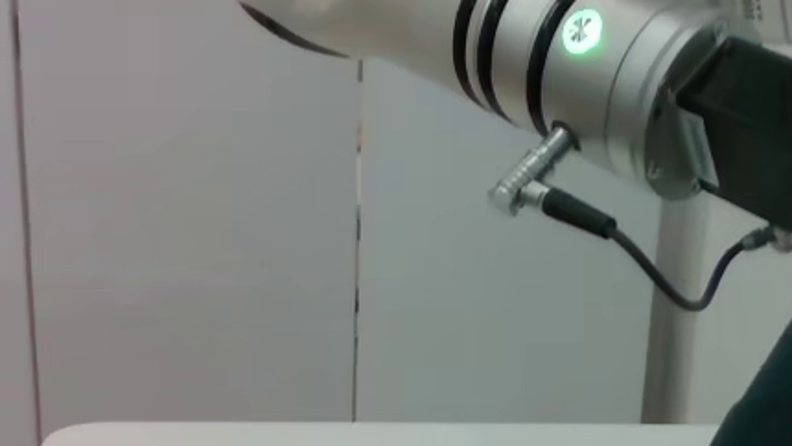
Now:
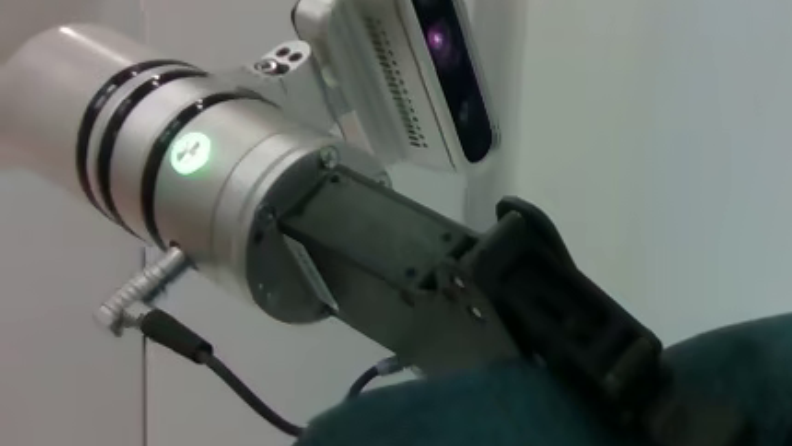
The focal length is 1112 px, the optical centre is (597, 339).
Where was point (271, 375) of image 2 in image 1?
[475, 329]
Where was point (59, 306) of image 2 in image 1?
[282, 259]
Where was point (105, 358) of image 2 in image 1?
[323, 309]
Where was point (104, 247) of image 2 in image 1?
[324, 203]
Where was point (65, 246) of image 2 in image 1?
[289, 201]
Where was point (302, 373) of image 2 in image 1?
[504, 328]
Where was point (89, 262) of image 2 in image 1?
[310, 217]
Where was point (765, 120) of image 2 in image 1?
out of view
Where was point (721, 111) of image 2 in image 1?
out of view
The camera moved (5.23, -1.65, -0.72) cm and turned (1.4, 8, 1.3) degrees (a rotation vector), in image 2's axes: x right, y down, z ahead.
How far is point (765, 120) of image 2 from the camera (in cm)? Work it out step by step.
Same point in image 1: out of view, so can't triangulate
Estimated depth ≈ 72.1 cm
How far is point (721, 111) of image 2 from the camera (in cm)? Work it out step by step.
Same point in image 1: out of view, so can't triangulate
Estimated depth ≈ 77.3 cm
